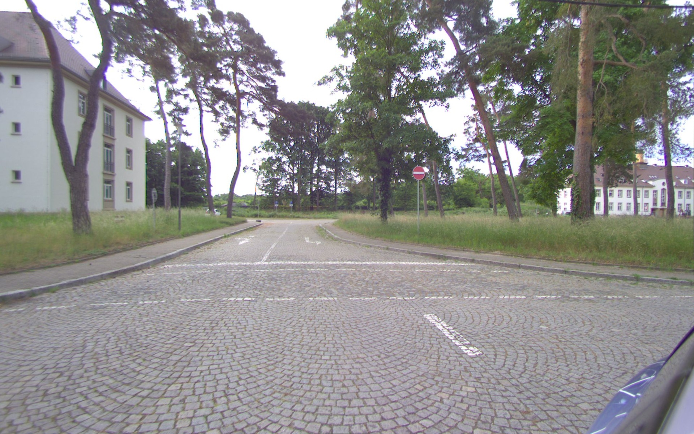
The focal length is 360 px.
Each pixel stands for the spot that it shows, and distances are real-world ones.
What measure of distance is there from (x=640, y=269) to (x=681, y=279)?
110 centimetres

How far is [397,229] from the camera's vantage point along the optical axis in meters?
18.2

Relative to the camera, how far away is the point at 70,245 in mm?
10567

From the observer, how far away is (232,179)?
1396 inches

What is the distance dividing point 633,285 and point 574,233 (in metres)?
3.76

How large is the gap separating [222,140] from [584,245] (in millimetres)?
36337

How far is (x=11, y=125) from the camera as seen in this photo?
27.1 meters

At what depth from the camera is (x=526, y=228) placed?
1277 cm

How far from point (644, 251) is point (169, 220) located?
20.4 m

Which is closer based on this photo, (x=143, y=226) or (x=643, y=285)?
(x=643, y=285)

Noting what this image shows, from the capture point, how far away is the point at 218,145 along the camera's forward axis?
126ft

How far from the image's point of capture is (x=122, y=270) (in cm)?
888

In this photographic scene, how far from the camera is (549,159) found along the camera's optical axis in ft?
66.2

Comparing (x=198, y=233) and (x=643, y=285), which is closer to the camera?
(x=643, y=285)

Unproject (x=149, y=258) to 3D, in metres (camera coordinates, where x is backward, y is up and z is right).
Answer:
(-10.50, -1.28, -5.65)

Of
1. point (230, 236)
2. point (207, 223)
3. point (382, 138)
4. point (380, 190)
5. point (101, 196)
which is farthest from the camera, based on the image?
point (101, 196)

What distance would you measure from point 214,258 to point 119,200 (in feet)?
109

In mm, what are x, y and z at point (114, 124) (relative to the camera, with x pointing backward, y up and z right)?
(-36893, 8741, -23463)

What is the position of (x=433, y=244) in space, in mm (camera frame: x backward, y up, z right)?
(-14598, -1225, 3691)

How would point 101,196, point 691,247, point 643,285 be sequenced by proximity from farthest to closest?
point 101,196
point 691,247
point 643,285

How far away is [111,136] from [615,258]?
137ft

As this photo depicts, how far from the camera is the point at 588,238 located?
11.4 meters

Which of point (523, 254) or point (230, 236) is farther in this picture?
point (230, 236)
